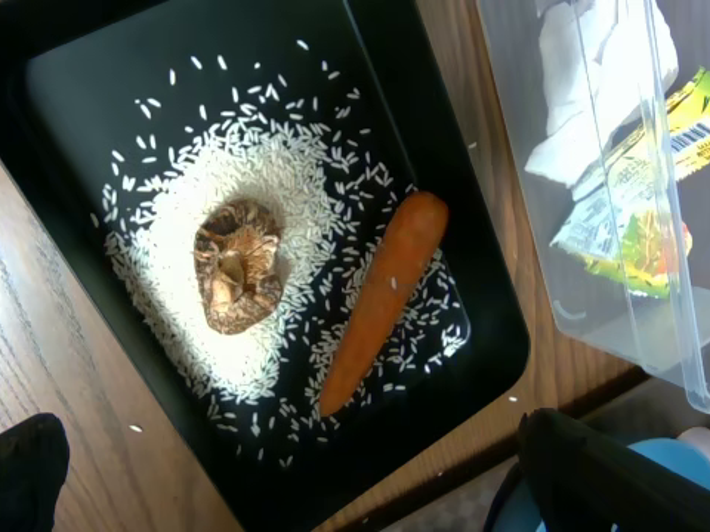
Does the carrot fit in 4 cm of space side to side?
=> Yes.
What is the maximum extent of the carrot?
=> 13.6 cm.
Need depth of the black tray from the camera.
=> 27.6 cm.
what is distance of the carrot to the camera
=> 25.2 cm.
